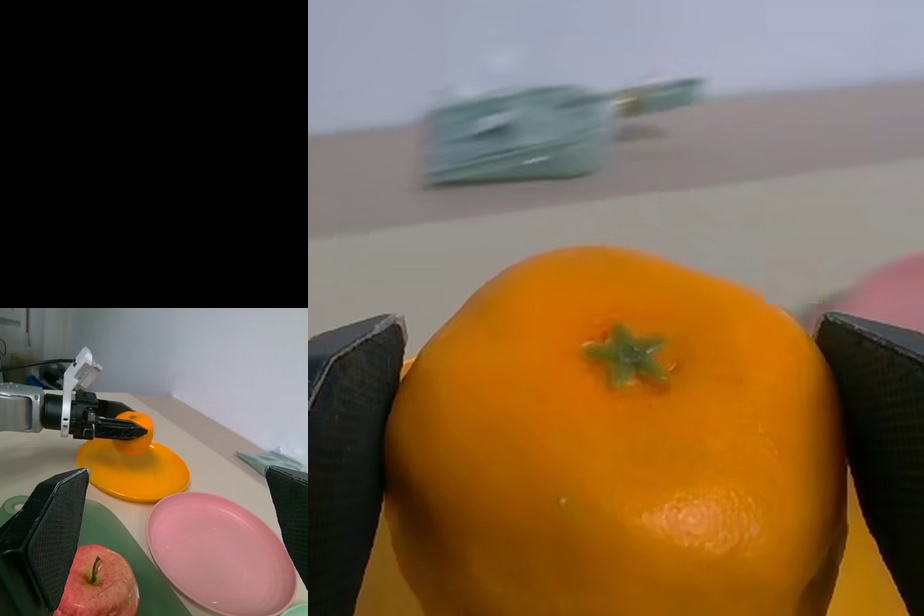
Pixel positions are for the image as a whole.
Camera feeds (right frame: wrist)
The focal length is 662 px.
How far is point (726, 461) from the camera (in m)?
0.074
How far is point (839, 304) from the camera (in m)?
0.262
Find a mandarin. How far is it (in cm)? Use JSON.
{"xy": [619, 461], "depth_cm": 7.3}
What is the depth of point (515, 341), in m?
0.086
